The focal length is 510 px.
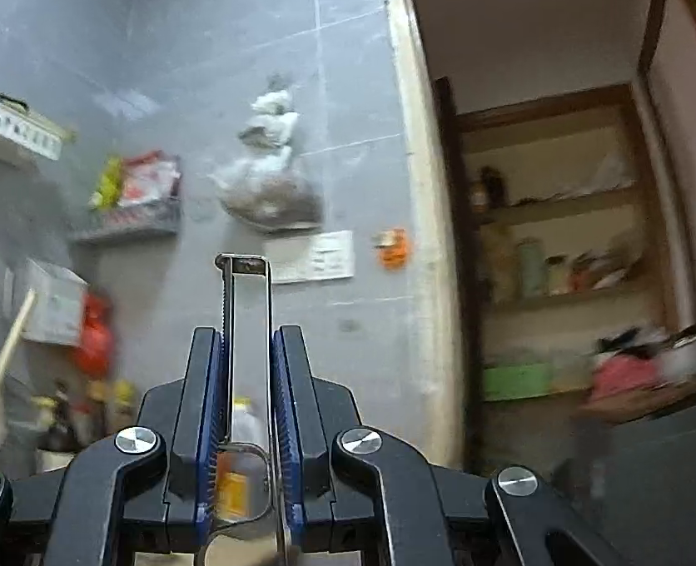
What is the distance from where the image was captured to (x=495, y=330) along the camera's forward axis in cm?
207.6

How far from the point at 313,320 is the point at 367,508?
2.779ft

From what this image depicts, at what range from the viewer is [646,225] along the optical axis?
1.859 metres

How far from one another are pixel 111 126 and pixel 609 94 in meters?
1.972

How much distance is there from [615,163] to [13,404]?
2258 millimetres

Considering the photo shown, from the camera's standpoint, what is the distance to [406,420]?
32.89 inches

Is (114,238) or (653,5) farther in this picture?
(653,5)

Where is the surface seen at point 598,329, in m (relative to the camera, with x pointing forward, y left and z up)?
(1.929, -1.037, -0.217)

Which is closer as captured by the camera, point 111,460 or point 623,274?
point 111,460

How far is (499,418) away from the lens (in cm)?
199.7

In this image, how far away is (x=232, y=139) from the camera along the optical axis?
1.042 m

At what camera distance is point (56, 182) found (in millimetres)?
994

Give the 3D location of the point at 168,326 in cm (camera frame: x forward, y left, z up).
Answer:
(102.0, 36.8, -9.7)

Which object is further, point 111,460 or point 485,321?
point 485,321

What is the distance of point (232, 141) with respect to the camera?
1.041 meters

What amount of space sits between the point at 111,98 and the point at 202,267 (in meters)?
0.570

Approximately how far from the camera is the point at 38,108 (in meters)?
0.943
